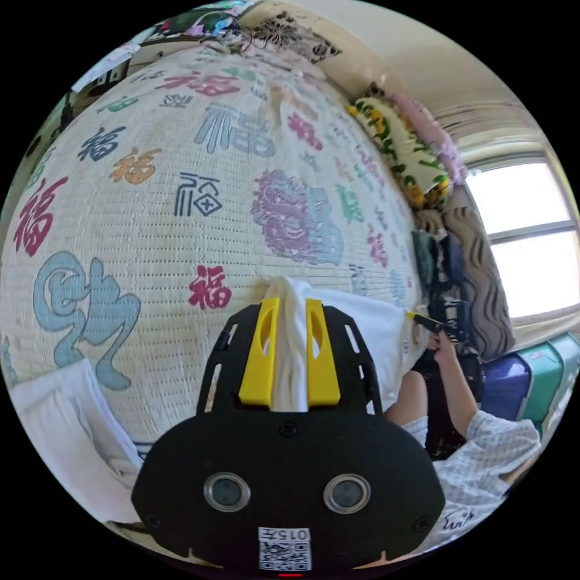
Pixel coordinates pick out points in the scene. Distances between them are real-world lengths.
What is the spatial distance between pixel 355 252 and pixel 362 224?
104mm

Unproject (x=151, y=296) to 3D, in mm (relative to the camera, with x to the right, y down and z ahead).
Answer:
(-142, 0, 138)

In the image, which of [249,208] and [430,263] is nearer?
[249,208]

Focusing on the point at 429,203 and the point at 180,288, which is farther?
the point at 429,203

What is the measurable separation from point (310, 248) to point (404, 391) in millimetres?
639

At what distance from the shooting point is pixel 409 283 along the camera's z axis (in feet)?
1.944

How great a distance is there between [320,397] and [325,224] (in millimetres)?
299

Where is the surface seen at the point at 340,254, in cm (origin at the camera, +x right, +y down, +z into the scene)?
(9.4, -8.2, 31.4)

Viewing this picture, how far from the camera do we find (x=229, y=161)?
0.193m

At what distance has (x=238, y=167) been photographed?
201 mm

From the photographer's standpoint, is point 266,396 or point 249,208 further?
point 249,208

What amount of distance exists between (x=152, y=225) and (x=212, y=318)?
12.6 centimetres

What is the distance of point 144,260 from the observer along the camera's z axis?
13.3cm

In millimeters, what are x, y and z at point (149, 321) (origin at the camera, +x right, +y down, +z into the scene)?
(-143, 25, 134)

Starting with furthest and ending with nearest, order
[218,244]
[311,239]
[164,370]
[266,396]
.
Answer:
1. [311,239]
2. [218,244]
3. [164,370]
4. [266,396]

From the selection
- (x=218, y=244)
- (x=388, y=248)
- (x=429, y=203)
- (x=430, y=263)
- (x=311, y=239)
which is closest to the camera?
(x=218, y=244)

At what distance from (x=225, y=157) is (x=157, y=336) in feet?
0.830

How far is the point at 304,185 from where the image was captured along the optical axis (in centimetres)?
28.0

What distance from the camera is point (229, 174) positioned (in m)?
0.193

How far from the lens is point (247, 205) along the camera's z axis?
0.681ft

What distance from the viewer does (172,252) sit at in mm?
151

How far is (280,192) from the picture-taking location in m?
0.244

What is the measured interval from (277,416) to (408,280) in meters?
0.725
